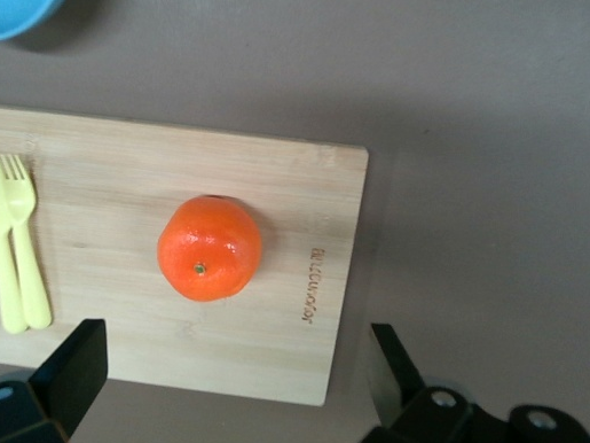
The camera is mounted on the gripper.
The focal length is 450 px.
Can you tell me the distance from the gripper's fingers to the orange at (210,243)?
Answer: 0.141 m
